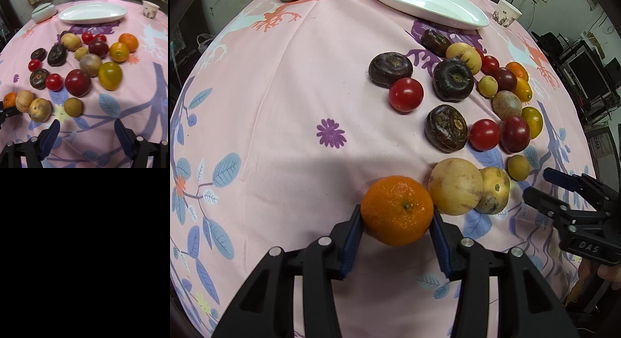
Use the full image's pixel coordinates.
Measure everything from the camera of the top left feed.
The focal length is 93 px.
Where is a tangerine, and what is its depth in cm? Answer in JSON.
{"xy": [9, 100], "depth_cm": 13.8}
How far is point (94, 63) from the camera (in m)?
0.139
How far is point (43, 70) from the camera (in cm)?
16.4
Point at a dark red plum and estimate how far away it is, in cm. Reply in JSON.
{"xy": [78, 82], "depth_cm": 12.7}
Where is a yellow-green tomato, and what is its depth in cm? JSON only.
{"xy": [109, 75], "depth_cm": 12.4}
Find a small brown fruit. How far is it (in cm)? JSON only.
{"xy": [73, 106], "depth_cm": 12.8}
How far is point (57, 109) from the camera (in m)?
0.150
